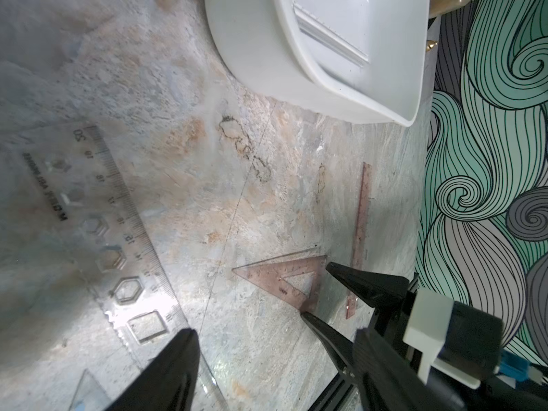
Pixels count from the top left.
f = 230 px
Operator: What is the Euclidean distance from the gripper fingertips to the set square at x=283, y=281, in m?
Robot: 0.119
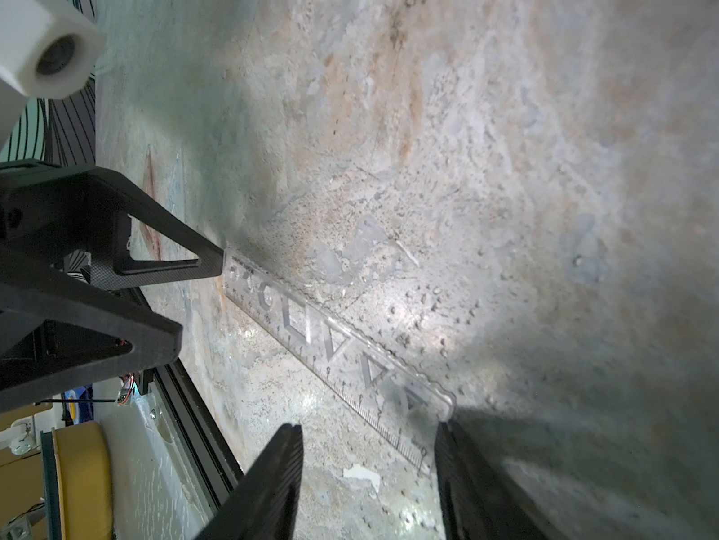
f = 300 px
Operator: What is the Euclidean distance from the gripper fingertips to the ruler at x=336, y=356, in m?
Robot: 0.036
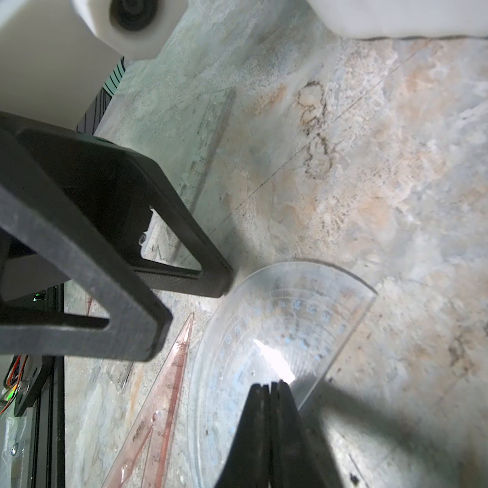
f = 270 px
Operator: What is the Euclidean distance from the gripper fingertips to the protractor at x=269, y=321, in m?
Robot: 0.025
